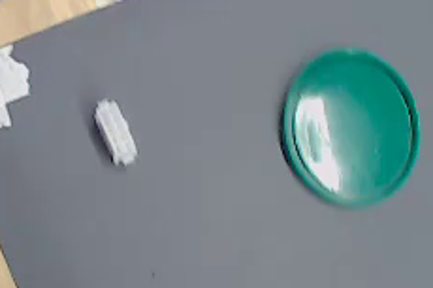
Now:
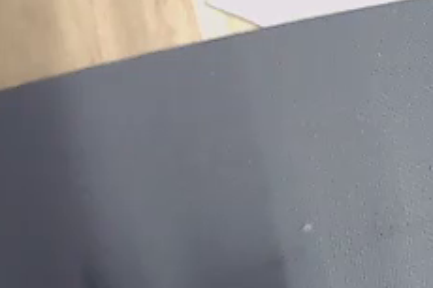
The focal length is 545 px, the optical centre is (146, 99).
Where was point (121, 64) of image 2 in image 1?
[74, 19]
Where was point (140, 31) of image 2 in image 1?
[79, 8]
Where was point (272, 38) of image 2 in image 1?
[121, 3]
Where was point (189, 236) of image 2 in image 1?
[103, 65]
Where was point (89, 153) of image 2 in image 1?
[68, 46]
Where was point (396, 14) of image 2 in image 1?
out of view
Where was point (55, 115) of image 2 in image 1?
[55, 37]
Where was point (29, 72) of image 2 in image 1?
[44, 26]
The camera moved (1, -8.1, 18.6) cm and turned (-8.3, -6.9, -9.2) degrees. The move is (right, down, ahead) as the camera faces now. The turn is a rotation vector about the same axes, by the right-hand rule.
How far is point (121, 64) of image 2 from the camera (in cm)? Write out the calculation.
In image 1: (74, 19)
Lens distortion: small
Without the rotation = (74, 19) rotated by (8.3, 6.9, 9.2) degrees = (159, -68)
Disparity in y = -68 - 64 = -132 px
Pixels from centre = -68 - 99 = -167 px
Depth = (focal length * move down - pixels from centre * move ahead) / disparity = (545 * (-8.1) - (-167) * 18.6) / (-132) = (-4414.5 - (-3106.2)) / (-132) = -1308.3 / (-132) = 9.9 cm
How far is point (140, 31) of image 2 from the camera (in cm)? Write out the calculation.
In image 1: (79, 8)
Lens distortion: small
Without the rotation = (79, 8) rotated by (8.3, 6.9, 9.2) degrees = (166, -79)
Disparity in y = -79 - 31 = -110 px
Pixels from centre = -79 - 99 = -178 px
Depth = (focal length * move down - pixels from centre * move ahead) / disparity = (545 * (-8.1) - (-178) * 18.6) / (-110) = (-4414.5 - (-3310.8)) / (-110) = -1103.7 / (-110) = 10.0 cm
